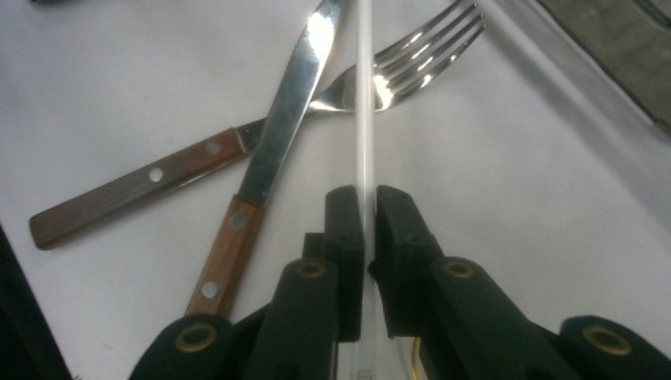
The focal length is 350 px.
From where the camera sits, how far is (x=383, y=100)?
0.142 meters

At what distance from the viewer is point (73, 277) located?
0.150 metres

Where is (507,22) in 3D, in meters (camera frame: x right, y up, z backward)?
(0.072, 0.070, -0.143)

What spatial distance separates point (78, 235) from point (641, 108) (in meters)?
0.237

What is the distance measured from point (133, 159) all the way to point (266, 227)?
2.80 inches

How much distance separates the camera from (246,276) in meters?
0.140

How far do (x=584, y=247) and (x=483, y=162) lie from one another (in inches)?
1.87

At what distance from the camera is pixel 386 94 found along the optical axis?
142 mm

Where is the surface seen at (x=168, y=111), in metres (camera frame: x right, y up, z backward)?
(-0.076, 0.036, -0.157)

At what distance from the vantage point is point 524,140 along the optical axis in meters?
0.135

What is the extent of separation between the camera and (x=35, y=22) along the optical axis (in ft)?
0.574

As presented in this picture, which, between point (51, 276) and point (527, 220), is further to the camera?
point (51, 276)

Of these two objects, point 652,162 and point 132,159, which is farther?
point 132,159

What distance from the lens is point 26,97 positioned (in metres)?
0.169

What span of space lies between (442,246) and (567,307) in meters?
0.048

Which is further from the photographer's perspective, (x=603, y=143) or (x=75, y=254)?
(x=75, y=254)

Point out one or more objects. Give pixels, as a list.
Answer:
- thin white chopstick [364,95]

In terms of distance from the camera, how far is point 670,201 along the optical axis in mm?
125
